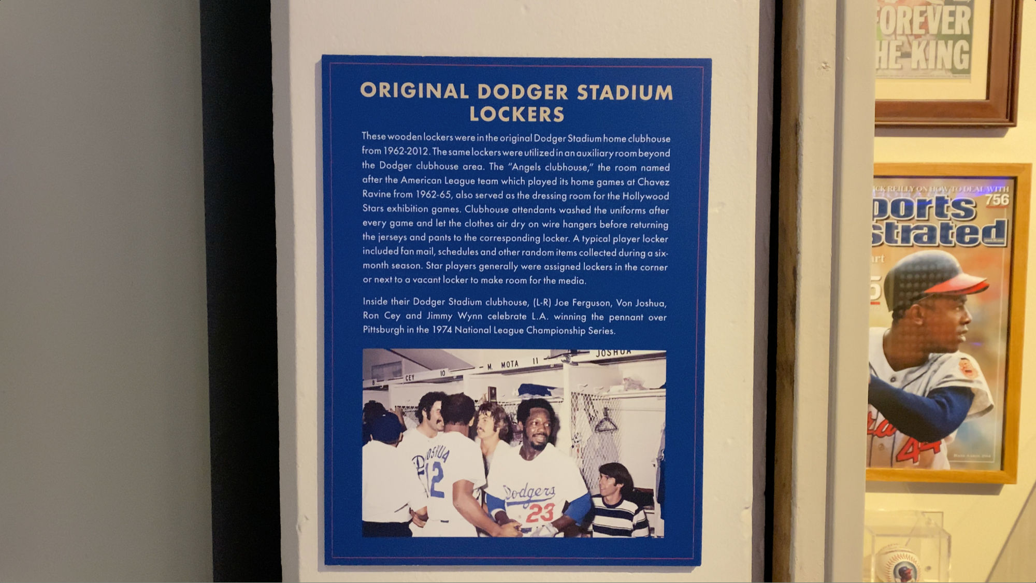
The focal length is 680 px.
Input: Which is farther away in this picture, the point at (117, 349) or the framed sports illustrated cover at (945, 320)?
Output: The framed sports illustrated cover at (945, 320)
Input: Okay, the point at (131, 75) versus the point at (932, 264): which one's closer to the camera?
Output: The point at (131, 75)
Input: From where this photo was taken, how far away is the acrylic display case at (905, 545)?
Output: 73.6 cm
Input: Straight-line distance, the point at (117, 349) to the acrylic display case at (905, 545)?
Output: 77.5 cm
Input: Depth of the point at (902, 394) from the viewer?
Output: 72.3 cm
